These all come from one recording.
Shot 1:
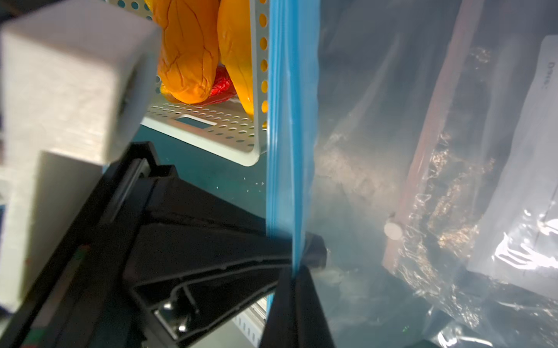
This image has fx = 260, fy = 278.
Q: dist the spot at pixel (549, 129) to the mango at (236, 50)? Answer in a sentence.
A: The distance of the spot at pixel (549, 129) from the mango at (236, 50) is about 21.3 cm.
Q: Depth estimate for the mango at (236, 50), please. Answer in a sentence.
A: The range from the camera to the mango at (236, 50) is 20.1 cm.
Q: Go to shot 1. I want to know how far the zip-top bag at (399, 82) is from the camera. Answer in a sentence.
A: Measured from the camera, the zip-top bag at (399, 82) is 18.9 cm away.
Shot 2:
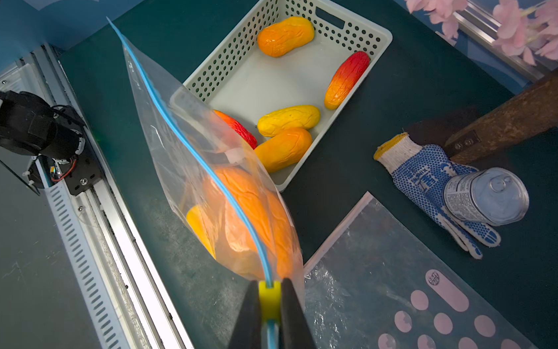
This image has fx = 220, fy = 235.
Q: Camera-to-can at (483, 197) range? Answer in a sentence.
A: From the look of it, the can at (483, 197) is 34.2 cm from the camera.
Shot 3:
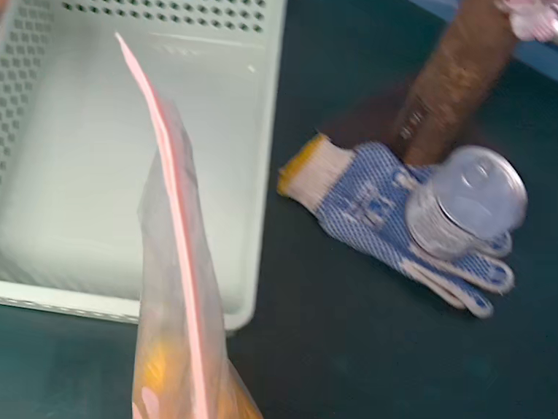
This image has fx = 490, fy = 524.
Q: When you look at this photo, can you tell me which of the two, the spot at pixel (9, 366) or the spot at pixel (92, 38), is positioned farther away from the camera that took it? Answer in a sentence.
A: Comparing the spot at pixel (92, 38) and the spot at pixel (9, 366), the more distant object is the spot at pixel (92, 38).
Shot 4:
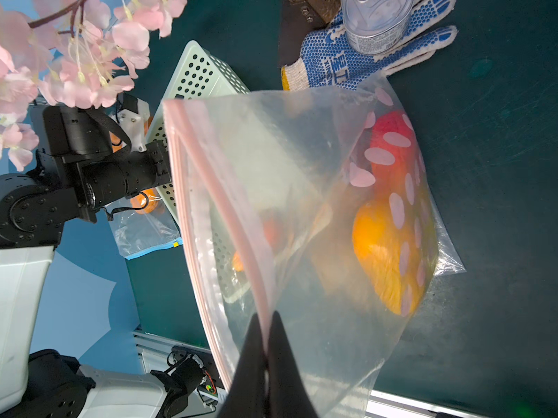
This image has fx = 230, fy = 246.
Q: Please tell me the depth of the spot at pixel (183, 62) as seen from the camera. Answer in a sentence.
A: The distance from the camera to the spot at pixel (183, 62) is 36.5 cm.
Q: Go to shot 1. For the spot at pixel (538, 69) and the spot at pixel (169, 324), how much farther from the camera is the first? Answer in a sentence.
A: The front-to-back separation from the spot at pixel (169, 324) back to the spot at pixel (538, 69) is 2.4 cm.
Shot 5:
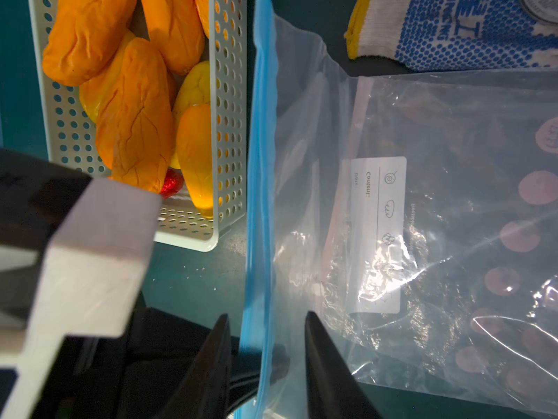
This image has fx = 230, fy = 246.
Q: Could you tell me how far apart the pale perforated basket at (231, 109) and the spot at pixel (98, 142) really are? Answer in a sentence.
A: Going straight from the pale perforated basket at (231, 109) to the spot at pixel (98, 142) covers 16.2 cm.
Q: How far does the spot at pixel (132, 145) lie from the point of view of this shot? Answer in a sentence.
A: From the look of it, the spot at pixel (132, 145) is 23.1 cm from the camera.
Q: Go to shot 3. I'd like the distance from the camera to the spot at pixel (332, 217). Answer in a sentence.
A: The camera is separated from the spot at pixel (332, 217) by 47.2 cm.
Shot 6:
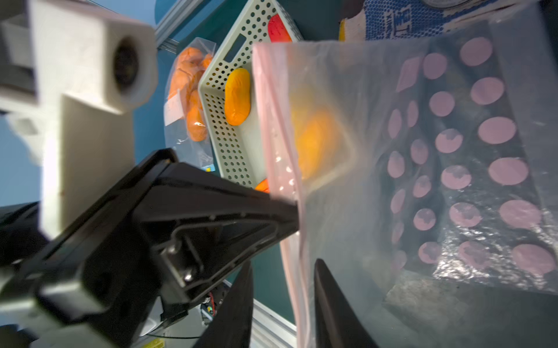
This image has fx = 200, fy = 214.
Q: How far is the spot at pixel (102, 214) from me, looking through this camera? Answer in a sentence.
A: The spot at pixel (102, 214) sits 8.4 cm from the camera.
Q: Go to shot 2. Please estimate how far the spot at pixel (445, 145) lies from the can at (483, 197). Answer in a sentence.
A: The distance separating the spot at pixel (445, 145) and the can at (483, 197) is roughly 11.4 cm.
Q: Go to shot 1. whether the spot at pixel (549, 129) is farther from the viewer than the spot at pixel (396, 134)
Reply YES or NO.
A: NO.
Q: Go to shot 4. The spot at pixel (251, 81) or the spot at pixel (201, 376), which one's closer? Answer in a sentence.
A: Of the spot at pixel (201, 376) and the spot at pixel (251, 81), the camera is closer to the spot at pixel (251, 81).
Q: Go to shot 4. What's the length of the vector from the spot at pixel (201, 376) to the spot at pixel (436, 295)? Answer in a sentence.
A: The spot at pixel (201, 376) and the spot at pixel (436, 295) sit about 54.3 cm from each other.
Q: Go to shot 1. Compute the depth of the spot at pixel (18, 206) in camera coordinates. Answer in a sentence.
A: From the lens, the spot at pixel (18, 206) is about 6.9 cm away.
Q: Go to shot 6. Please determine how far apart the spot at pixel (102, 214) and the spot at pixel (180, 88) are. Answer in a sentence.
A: A string stretched from the spot at pixel (102, 214) to the spot at pixel (180, 88) would measure 47.0 cm.
